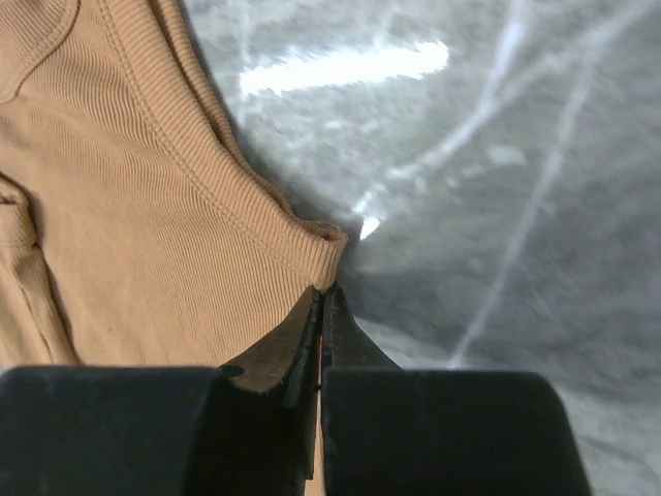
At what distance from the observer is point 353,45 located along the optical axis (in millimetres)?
116

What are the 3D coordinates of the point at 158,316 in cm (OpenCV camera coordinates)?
(-8.9, 3.5, 20.0)

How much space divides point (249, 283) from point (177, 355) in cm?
7.4

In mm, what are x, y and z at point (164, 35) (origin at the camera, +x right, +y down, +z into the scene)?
(-60, -72, 138)

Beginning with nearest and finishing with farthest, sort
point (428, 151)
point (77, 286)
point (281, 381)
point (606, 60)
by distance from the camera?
point (281, 381)
point (606, 60)
point (428, 151)
point (77, 286)

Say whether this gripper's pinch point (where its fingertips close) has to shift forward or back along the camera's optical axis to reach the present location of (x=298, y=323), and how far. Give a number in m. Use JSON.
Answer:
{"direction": "back", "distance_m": 0.044}

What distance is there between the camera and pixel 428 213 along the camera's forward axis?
0.125 metres

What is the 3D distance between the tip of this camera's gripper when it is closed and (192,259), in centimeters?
6.3

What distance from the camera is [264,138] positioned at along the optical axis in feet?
0.457

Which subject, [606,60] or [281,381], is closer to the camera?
[281,381]

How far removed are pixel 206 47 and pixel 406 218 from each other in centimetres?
8.8

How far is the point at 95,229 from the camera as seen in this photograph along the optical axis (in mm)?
198

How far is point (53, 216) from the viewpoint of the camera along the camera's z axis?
0.211 metres

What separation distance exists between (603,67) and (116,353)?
0.842 feet

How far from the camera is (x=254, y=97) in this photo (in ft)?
0.443

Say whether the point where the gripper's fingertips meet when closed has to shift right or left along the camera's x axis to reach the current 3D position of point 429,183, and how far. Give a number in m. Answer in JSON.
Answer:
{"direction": "right", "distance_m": 0.032}

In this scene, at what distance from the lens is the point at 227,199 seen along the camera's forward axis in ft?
0.484

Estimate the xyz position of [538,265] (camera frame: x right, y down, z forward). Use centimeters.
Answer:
(5.8, 0.6, 11.7)

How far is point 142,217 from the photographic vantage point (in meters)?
0.176

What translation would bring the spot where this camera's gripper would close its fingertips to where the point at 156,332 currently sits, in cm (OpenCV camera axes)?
(-8.7, 2.5, 5.6)

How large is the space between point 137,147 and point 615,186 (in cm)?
16.1

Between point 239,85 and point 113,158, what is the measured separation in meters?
0.073

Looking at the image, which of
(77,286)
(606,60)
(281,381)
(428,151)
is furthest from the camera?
(77,286)

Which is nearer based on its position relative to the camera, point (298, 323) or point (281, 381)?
point (281, 381)

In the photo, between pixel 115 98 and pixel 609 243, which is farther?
pixel 115 98

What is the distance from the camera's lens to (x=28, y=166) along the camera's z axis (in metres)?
0.203

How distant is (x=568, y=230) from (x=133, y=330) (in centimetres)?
20.7
